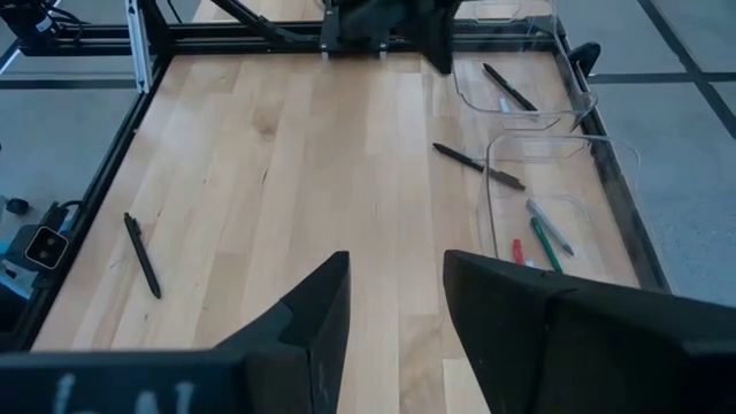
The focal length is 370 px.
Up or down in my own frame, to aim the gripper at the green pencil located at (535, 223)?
Move down.
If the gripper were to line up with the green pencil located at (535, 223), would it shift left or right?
It's right for the green pencil located at (535, 223).
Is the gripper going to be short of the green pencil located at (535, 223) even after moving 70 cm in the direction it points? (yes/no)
no
